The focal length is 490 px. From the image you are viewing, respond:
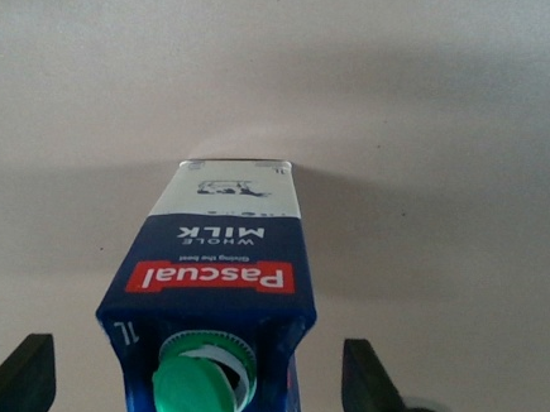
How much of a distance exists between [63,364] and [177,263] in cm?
26.4

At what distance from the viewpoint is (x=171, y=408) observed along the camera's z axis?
0.139 m

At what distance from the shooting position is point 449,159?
334mm

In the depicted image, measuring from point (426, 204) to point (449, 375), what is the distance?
0.467 ft

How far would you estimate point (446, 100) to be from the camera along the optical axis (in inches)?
12.63

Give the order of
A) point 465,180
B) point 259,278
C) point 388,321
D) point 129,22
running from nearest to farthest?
point 259,278 < point 129,22 < point 465,180 < point 388,321

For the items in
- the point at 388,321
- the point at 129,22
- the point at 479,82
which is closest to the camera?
the point at 129,22

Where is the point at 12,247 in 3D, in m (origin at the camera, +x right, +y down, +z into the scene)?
(-0.194, 0.031, 0.346)

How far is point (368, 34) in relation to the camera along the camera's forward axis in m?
0.305

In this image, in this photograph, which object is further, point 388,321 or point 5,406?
point 388,321

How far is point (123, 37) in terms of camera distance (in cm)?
30.0

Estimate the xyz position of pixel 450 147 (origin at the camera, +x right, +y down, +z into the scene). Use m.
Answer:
(0.115, -0.039, 0.331)

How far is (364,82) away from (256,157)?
8.5 cm

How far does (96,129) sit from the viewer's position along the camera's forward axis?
319 millimetres

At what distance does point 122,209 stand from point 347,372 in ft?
0.765

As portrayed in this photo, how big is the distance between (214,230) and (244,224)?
0.048 feet

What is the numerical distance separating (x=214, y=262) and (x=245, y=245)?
19mm

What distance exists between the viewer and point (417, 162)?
13.17 inches

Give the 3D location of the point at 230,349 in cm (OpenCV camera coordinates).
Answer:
(-1.4, 4.3, 14.9)

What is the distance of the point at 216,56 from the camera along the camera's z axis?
0.306 meters

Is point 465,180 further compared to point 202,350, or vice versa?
point 465,180

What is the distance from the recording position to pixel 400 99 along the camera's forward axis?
320 millimetres

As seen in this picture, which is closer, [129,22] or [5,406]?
[5,406]
